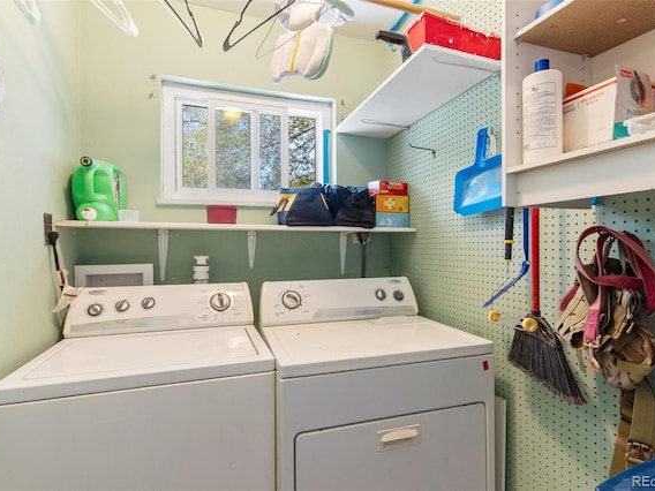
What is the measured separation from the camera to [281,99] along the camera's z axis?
2156 mm

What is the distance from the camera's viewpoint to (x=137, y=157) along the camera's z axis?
1.84 m

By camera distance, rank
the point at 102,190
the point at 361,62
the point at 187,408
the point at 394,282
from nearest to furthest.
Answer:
the point at 187,408 < the point at 102,190 < the point at 394,282 < the point at 361,62

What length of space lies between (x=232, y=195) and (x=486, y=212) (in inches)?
54.7

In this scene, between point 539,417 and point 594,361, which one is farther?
point 539,417

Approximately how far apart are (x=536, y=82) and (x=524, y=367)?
0.89 m

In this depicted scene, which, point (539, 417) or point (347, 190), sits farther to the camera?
point (347, 190)

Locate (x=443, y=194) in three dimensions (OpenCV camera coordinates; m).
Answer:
(0.58, -0.26, 1.72)

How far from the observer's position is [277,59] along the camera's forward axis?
4.95 ft

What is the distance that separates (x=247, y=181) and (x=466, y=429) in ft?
5.57

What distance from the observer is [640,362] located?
0.79 m

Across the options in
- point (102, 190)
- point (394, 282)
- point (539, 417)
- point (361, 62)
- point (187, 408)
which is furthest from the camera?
point (361, 62)

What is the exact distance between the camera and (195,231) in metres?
1.90

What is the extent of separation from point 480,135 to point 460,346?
2.82 ft

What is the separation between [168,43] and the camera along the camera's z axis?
6.17ft

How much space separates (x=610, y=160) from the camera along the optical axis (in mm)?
680

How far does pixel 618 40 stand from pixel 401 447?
4.47 feet

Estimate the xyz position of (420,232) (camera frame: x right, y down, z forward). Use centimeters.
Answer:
(52, -8, 193)

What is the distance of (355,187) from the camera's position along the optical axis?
2.05 metres

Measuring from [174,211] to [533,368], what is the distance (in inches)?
70.8

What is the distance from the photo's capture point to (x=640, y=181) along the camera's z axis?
24.7 inches

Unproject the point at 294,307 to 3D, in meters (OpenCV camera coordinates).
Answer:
(-0.15, 0.29, 1.65)

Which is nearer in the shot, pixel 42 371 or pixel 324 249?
pixel 42 371
